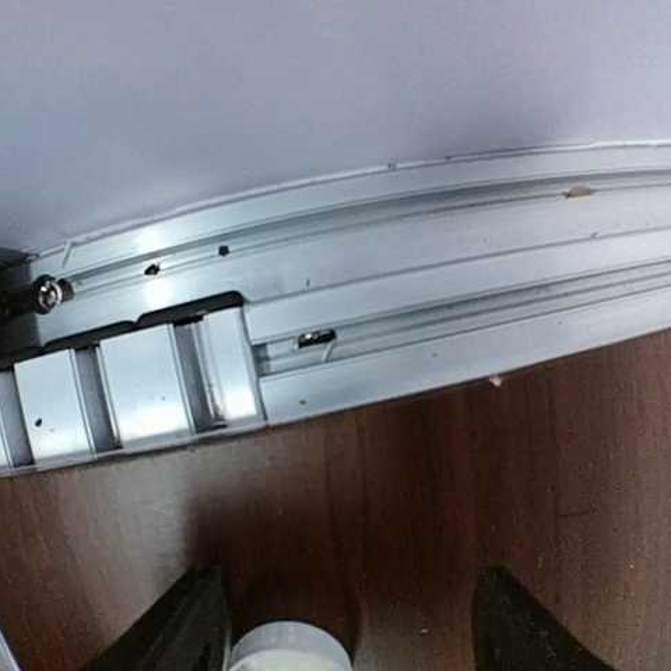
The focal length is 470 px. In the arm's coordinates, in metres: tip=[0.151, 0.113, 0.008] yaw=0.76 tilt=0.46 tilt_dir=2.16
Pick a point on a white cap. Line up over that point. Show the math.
White cap: at (278, 646)
Going straight down, the gripper lands at: (349, 585)
Offset right in the image ≈ -0.015 m
Offset up in the image ≈ -0.010 m
Image right, in the arm's axes = (cos(yaw), sin(yaw)) = (cos(0.76), sin(0.76)) = (0.725, 0.689)
Image up, in the arm's axes = (-sin(yaw), cos(yaw)) = (-0.689, 0.725)
Move = offset right × image right + offset up × image up = -0.015 × (0.725, 0.689) + (-0.010) × (-0.689, 0.725) = (-0.004, -0.018) m
Goal = tip + move = (0.151, 0.113) + (-0.004, -0.018) = (0.147, 0.095) m
Length of the move = √((-0.004)² + (-0.018)²) = 0.018 m
Lined up to begin with (within 0.02 m)? 0.018 < 0.02, so yes
